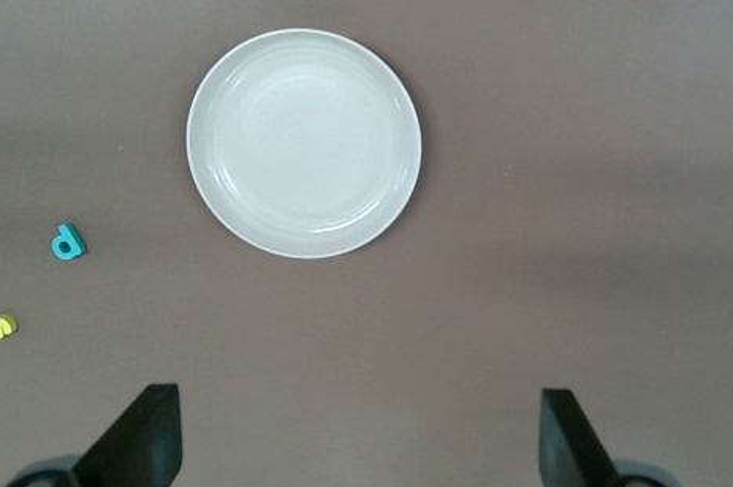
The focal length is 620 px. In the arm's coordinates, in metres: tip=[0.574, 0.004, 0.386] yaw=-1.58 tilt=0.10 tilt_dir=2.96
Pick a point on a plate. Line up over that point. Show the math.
Plate: pixel (304, 146)
Going straight down, the gripper lands at: (397, 153)
Gap right in the image: about -0.081 m
Gap up in the image: about 0.006 m
Image right, in the arm's axes = (cos(yaw), sin(yaw)) = (cos(-1.58), sin(-1.58)) = (-0.009, -1.000)
Image up, in the arm's axes = (-sin(yaw), cos(yaw)) = (1.000, -0.009)
Move = gap right * image right + gap up * image up = -0.081 * (-0.009, -1.000) + 0.006 * (1.000, -0.009) = (0.007, 0.081) m
Target = tip + move = (0.574, 0.004) + (0.007, 0.081) = (0.581, 0.085) m
Distance to move = sqrt(0.007^2 + 0.081^2) = 0.081 m
Lined up before the move (within 0.02 m)? 0.081 >= 0.02, so no
